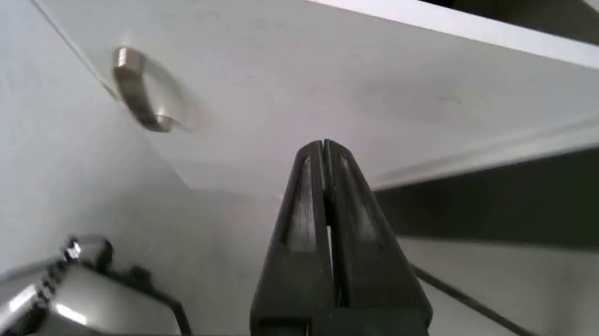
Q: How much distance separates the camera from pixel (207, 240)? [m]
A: approx. 0.866 meters
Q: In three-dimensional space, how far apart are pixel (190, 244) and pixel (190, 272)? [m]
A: approx. 0.073 meters
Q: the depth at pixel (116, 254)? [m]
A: approx. 0.842 meters
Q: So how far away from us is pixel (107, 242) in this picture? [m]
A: approx. 0.839 meters
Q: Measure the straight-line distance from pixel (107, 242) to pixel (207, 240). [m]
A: approx. 0.258 meters
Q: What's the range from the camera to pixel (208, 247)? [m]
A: approx. 0.866 meters
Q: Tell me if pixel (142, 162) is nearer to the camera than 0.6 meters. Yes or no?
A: no
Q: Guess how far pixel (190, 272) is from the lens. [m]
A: approx. 0.854 meters
